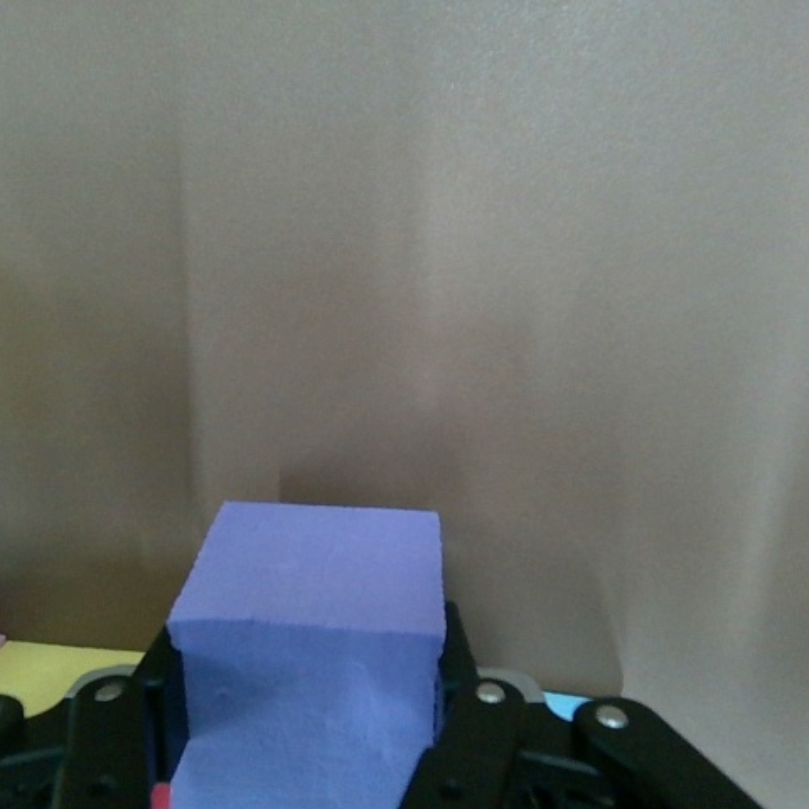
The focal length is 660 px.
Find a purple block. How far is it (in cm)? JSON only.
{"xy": [309, 616], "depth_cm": 13.2}
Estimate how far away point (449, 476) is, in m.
0.19
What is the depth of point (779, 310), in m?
0.17
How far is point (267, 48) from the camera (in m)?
0.16
